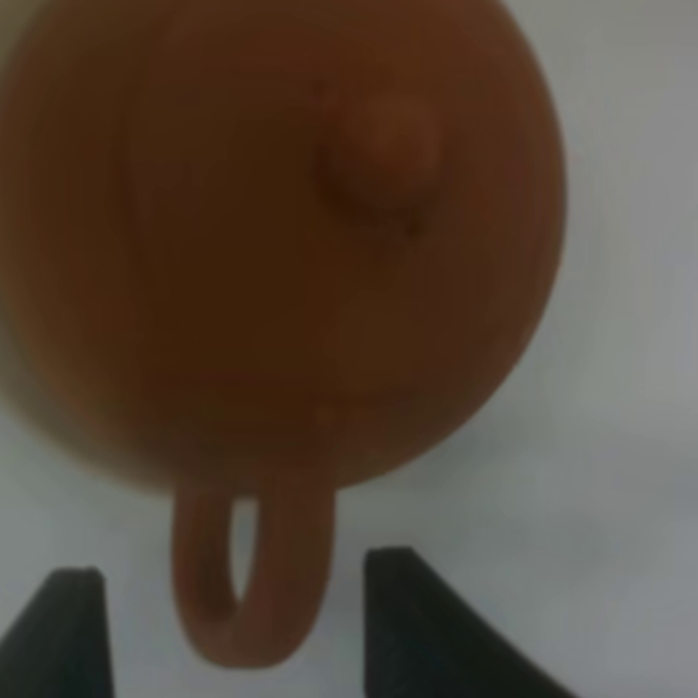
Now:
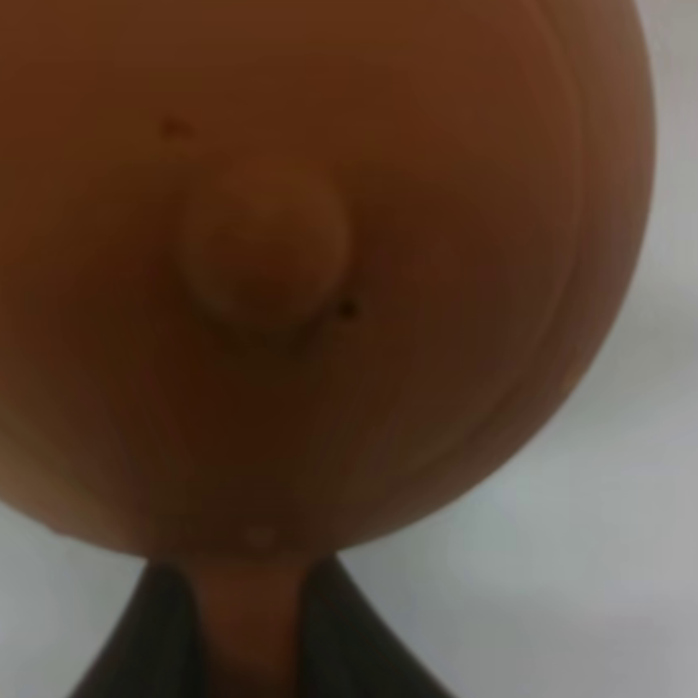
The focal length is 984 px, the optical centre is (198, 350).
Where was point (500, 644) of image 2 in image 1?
[506, 554]
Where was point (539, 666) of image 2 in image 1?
[547, 573]
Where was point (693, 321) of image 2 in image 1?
[627, 247]
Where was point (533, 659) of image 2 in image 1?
[539, 567]
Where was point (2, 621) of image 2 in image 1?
[57, 558]
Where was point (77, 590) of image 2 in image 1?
[118, 527]
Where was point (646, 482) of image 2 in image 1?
[613, 395]
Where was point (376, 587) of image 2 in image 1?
[381, 508]
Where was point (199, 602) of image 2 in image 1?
on the gripper
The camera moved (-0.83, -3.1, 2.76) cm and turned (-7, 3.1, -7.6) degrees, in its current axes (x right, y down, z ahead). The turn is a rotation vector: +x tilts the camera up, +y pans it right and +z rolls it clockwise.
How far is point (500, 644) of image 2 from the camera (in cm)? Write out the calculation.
In image 1: (506, 554)
Lens distortion: small
Without the rotation = (506, 554) rotated by (7, -3.1, 7.6) degrees = (422, 463)
Disparity in y = 463 - 644 = -181 px
Pixels from centre = 463 - 350 = 113 px
Depth = (focal length * move down - pixels from centre * move ahead) / disparity = (984 * (-3.1) - 113 * 2.76) / (-181) = (-3050.4 - 311.88) / (-181) = -3362.28 / (-181) = 18.6 cm
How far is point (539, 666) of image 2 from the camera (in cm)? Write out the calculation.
In image 1: (547, 573)
Lens distortion: small
Without the rotation = (547, 573) rotated by (7, -3.1, 7.6) degrees = (458, 486)
Disparity in y = 486 - 666 = -180 px
Pixels from centre = 486 - 350 = 136 px
Depth = (focal length * move down - pixels from centre * move ahead) / disparity = (984 * (-3.1) - 136 * 2.76) / (-180) = (-3050.4 - 375.36) / (-180) = -3425.76 / (-180) = 19.0 cm
